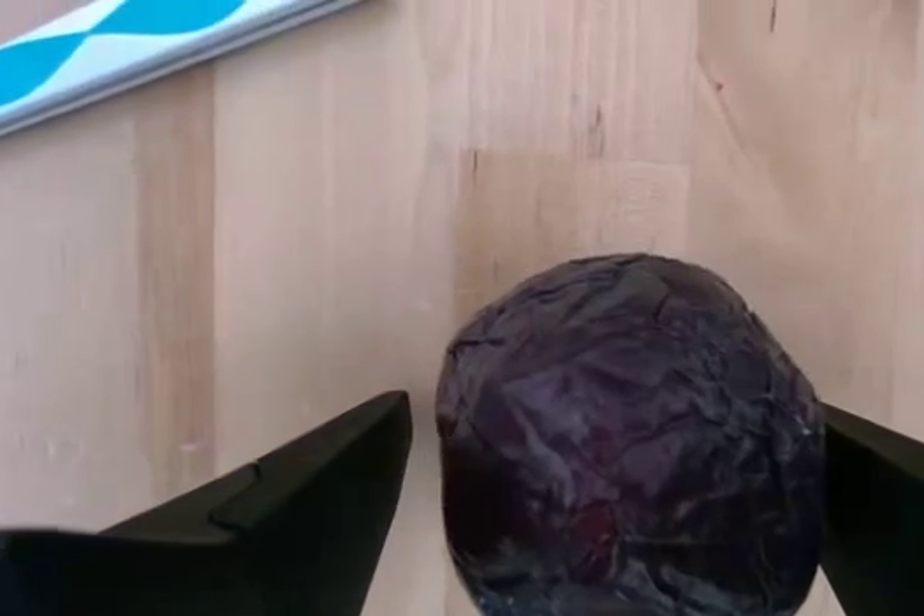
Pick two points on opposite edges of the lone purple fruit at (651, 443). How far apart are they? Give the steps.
Actual span ~ 5.3 cm
Edge pixels: (440, 443), (824, 443)
Span in the image = 824 - 440 = 384 px
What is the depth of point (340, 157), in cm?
10.7
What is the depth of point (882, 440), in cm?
8.2
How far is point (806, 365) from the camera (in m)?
0.120
